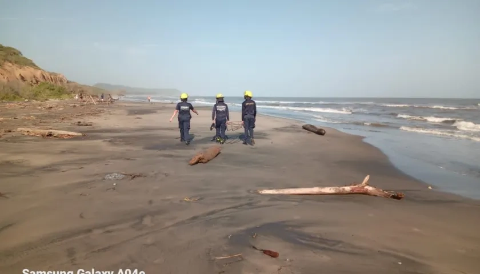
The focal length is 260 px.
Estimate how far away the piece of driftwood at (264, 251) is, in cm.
301.6
